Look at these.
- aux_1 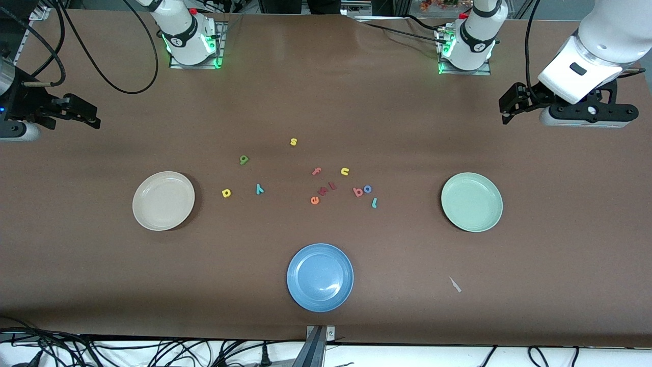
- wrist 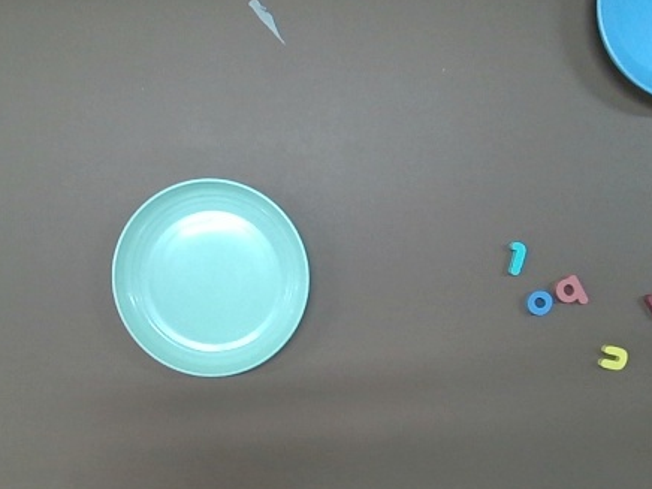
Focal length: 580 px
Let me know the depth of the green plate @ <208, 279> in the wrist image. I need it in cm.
59.7 cm
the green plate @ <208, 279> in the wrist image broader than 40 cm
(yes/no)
no
